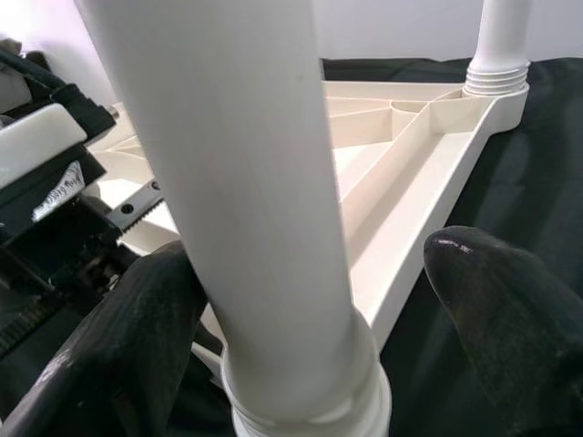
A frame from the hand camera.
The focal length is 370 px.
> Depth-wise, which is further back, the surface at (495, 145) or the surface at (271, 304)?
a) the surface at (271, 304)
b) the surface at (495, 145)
b
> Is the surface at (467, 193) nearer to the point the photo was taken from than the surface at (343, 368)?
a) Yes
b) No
b
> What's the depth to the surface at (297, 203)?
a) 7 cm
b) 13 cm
a
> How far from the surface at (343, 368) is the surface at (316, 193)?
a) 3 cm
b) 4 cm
b
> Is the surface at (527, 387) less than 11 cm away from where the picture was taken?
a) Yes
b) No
a
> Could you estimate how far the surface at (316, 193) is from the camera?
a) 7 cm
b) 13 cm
a
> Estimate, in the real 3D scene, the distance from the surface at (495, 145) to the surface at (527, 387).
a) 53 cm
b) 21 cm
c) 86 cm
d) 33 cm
d
